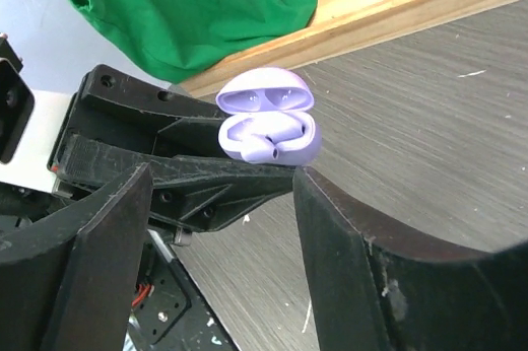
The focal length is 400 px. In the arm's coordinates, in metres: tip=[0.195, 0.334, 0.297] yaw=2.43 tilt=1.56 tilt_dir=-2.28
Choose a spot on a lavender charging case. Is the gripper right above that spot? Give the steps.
Lavender charging case: at (267, 100)
Going straight down, the gripper lands at: (410, 326)
Error right in the picture ≈ 0.011 m, ignoring height (the point only appears left of the landing spot because of the viewpoint)
Error up in the picture ≈ 0.048 m
Picture right, in the arm's axes = (cos(yaw), sin(yaw)) = (cos(2.43), sin(2.43)) = (-0.757, 0.653)
Picture up, in the arm's axes = (-sin(yaw), cos(yaw)) = (-0.653, -0.757)
Move = error right × picture right + error up × picture up = 0.011 × (-0.757, 0.653) + 0.048 × (-0.653, -0.757) = (-0.040, -0.029) m
Goal = tip + move = (0.195, 0.334) + (-0.040, -0.029) = (0.155, 0.305) m
Distance to move = √((-0.040)² + (-0.029)²) = 0.049 m
Lined up (within 0.02 m)? 0.049 ≥ 0.02, so no
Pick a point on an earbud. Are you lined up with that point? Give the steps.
Earbud: at (258, 149)
Going straight down, the gripper lands at: (410, 326)
Error right in the picture ≈ 0.002 m
Error up in the picture ≈ 0.027 m
Picture right, in the arm's axes = (cos(yaw), sin(yaw)) = (cos(2.43), sin(2.43)) = (-0.757, 0.653)
Picture up, in the arm's axes = (-sin(yaw), cos(yaw)) = (-0.653, -0.757)
Move = error right × picture right + error up × picture up = 0.002 × (-0.757, 0.653) + 0.027 × (-0.653, -0.757) = (-0.019, -0.019) m
Goal = tip + move = (0.195, 0.334) + (-0.019, -0.019) = (0.176, 0.315) m
Distance to move = √((-0.019)² + (-0.019)²) = 0.027 m
Lined up (within 0.02 m)? 0.027 ≥ 0.02, so no
